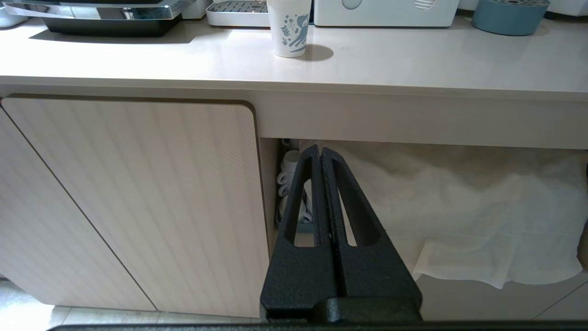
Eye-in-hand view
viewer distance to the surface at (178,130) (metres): 0.485
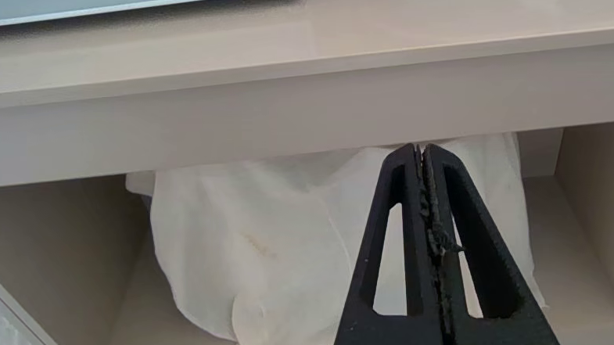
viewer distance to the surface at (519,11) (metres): 0.437
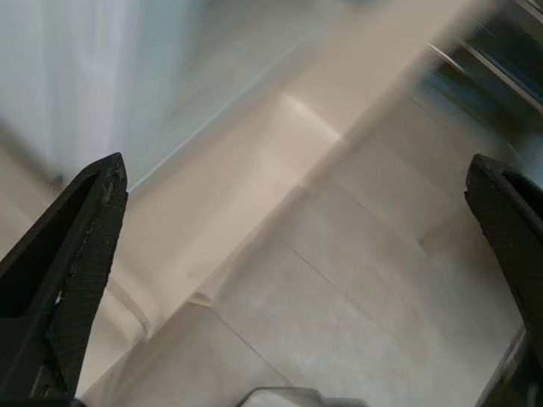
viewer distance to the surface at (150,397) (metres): 1.183
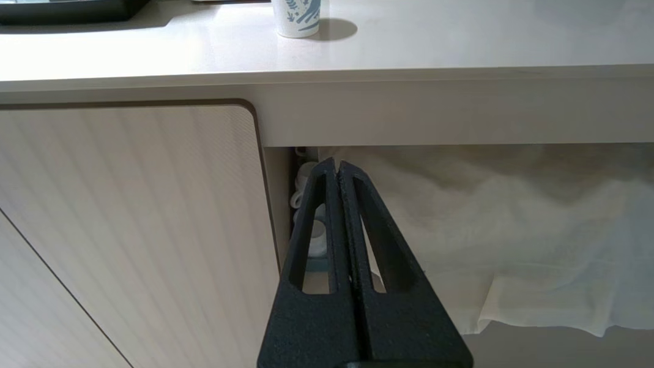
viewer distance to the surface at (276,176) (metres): 0.605
